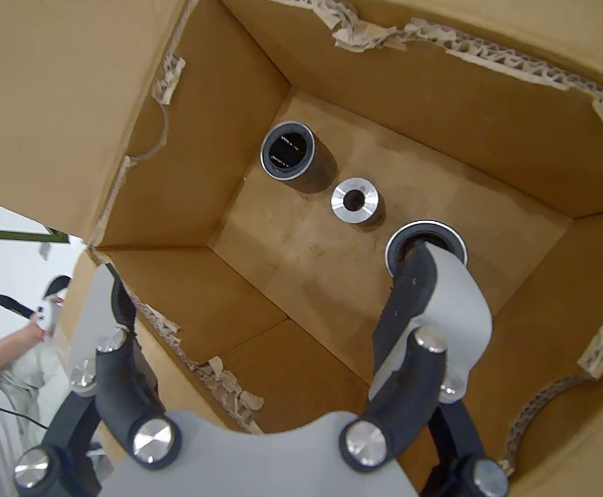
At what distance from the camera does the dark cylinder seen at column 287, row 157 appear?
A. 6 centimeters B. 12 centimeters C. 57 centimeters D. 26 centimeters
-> D. 26 centimeters
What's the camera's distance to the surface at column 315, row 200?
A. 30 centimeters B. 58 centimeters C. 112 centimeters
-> A. 30 centimeters
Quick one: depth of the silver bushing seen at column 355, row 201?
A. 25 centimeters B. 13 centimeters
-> A. 25 centimeters
